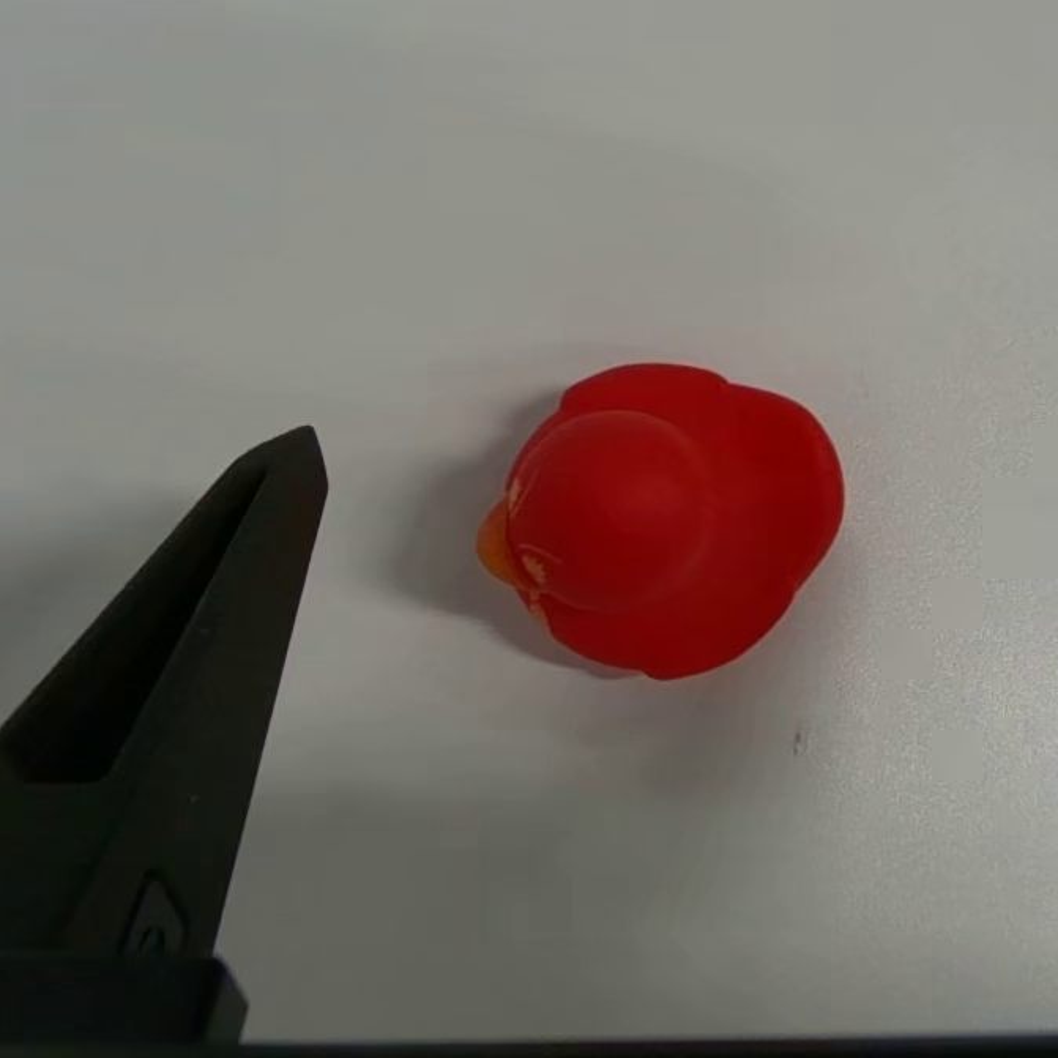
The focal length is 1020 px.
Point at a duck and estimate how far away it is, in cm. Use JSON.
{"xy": [661, 527], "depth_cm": 13.0}
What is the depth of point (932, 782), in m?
0.161
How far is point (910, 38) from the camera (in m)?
0.185
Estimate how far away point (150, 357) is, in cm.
16.8
